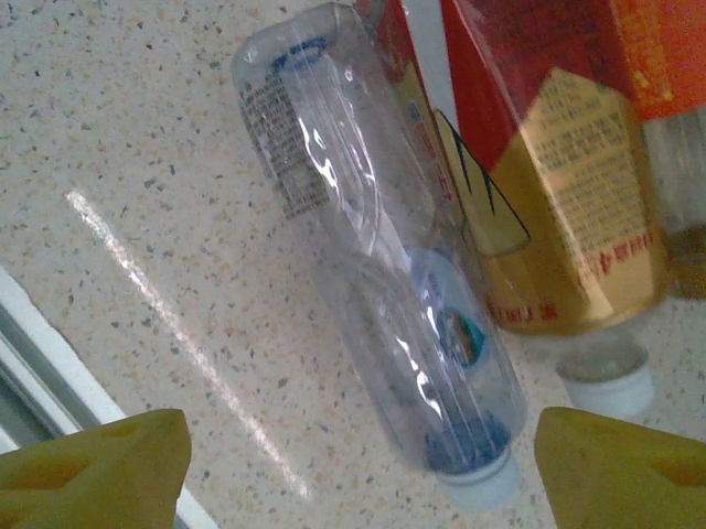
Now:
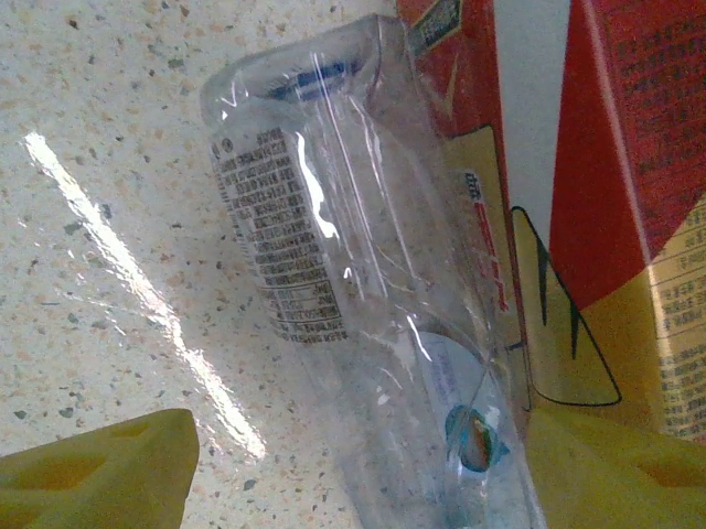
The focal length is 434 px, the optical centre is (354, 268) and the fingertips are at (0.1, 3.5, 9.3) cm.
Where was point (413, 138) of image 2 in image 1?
[372, 86]
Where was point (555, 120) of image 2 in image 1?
[442, 40]
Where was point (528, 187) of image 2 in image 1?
[438, 91]
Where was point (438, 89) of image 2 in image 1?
[385, 51]
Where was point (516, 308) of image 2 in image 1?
[454, 190]
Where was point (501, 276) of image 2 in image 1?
[442, 171]
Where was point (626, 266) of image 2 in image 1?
[507, 132]
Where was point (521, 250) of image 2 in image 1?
[445, 142]
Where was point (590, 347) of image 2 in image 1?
[502, 202]
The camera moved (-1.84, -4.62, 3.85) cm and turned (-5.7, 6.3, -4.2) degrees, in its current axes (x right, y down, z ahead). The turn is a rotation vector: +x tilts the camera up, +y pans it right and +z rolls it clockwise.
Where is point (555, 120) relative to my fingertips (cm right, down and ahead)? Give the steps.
In image 1: (442, 40)
Lens distortion: small
With the camera's turn undone = (442, 40) rotated by (5.7, -6.3, 4.2) degrees = (416, -8)
Parallax in x = 416 − 555 = -139 px
Pixels from centre = 416 − 354 = 62 px
Depth = (focal length × move right − pixels from centre × move ahead) / parallax = (434 × (-1.84) − 62 × 3.85) / (-139) = (-798.56 − 238.7) / (-139) = -1037.26 / (-139) = 7.5 cm
Right of the camera = (x − centre x) × depth / focal length = (555 − 354) × 7.5 / 434 = 3.5 cm
Down from the camera = (y − centre y) × depth / focal length = (120 − 268) × 7.5 / 434 = -2.6 cm
Offset = (right, down, depth) − fingertips = (3.5, -2.6, 7.5) − (0.1, 3.5, 9.3) = (3.4, -6.1, -1.8) cm
Between the fingers? no
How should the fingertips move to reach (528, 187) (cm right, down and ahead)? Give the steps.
In image 1: (438, 91)
Lens distortion: small
With the camera's turn undone = (438, 91) rotated by (5.7, -6.3, 4.2) degrees = (407, 47)
Parallax in y = 47 − 187 = -140 px
Pixels from centre = 47 − 268 = -221 px
Depth = (focal length × move down − pixels from centre × move ahead) / parallax = (434 × (-4.62) − (-221) × 3.85) / (-140) = (-2005.08 − (-850.85)) / (-140) = -1154.23 / (-140) = 8.2 cm
Right of the camera = (x − centre x) × depth / focal length = (528 − 354) × 8.2 / 434 = 3.3 cm
Down from the camera = (y − centre y) × depth / focal length = (187 − 268) × 8.2 / 434 = -1.5 cm
Offset = (right, down, depth) − fingertips = (3.3, -1.5, 8.2) − (0.1, 3.5, 9.3) = (3.2, -5.0, -1.1) cm
Between the fingers? no
